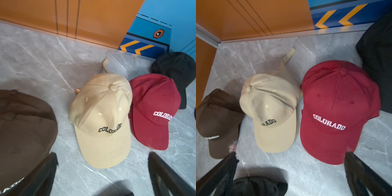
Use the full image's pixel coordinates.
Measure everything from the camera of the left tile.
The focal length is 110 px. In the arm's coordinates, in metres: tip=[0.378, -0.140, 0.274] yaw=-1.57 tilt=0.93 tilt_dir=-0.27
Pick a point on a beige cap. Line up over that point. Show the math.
Beige cap: at (102, 118)
Where the gripper would land: (73, 150)
Offset right in the image ≈ 0.054 m
Offset up in the image ≈ 0.070 m
Image right, in the arm's axes = (cos(yaw), sin(yaw)) = (cos(-1.57), sin(-1.57)) = (0.001, -1.000)
Image up, in the arm's axes = (-sin(yaw), cos(yaw)) = (1.000, 0.001)
Move = offset right × image right + offset up × image up = 0.054 × (0.001, -1.000) + 0.070 × (1.000, 0.001) = (0.070, -0.054) m
Goal = tip + move = (0.378, -0.140) + (0.070, -0.054) = (0.448, -0.194) m
Length of the move = √(0.070² + (-0.054)²) = 0.088 m
Lined up before the move (within 0.02 m)? 0.088 ≥ 0.02, so no
